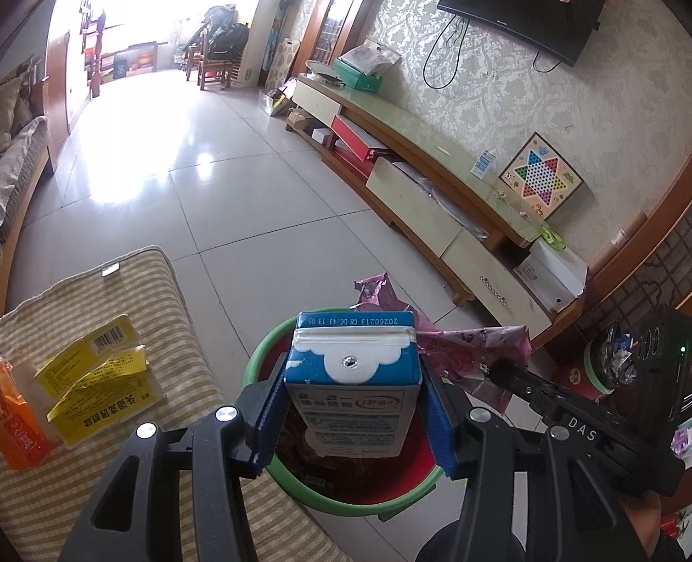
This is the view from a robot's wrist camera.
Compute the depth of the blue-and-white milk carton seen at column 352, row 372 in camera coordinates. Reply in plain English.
3.8 inches from the camera.
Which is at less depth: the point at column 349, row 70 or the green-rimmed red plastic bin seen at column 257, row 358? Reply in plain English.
It looks like the green-rimmed red plastic bin seen at column 257, row 358 is nearer.
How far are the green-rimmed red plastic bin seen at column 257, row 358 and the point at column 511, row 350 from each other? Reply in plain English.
Approximately 8.9 inches.
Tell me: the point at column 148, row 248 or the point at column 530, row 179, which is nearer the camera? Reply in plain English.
That would be the point at column 148, row 248.
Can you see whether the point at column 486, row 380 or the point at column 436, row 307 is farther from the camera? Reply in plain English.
The point at column 436, row 307 is further away.
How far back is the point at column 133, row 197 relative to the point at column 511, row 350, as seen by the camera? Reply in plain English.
The point at column 133, row 197 is 29.0 inches farther back.
